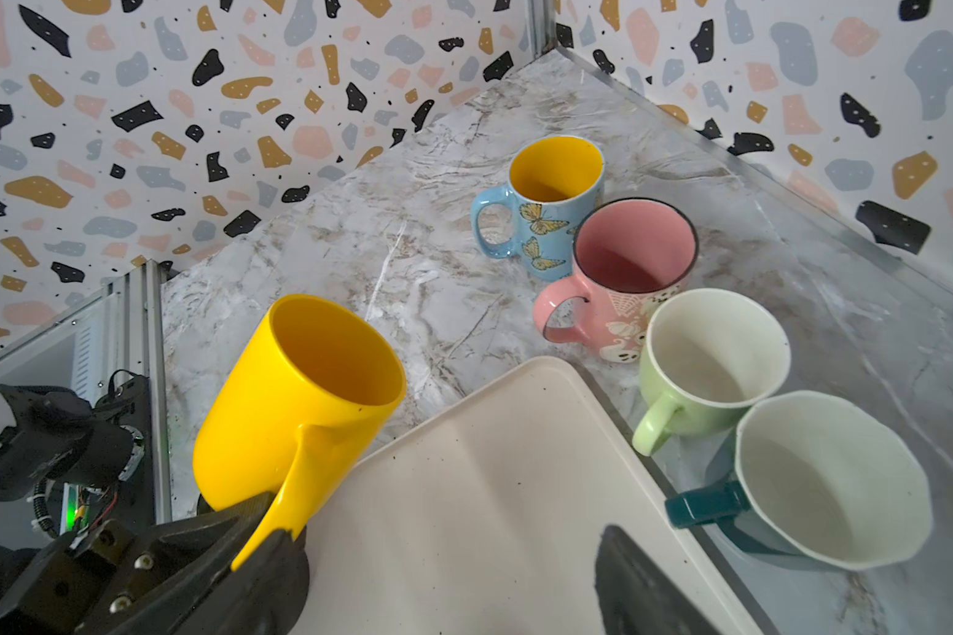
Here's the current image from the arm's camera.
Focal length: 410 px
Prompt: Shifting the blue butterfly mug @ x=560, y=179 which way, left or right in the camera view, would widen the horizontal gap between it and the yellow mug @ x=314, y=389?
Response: right

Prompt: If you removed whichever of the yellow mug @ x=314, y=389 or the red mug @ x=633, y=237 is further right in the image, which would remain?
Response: the yellow mug

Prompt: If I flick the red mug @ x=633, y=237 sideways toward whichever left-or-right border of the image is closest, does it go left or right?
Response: right

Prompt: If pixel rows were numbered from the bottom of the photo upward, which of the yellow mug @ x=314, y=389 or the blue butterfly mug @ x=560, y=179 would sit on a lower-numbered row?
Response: the yellow mug

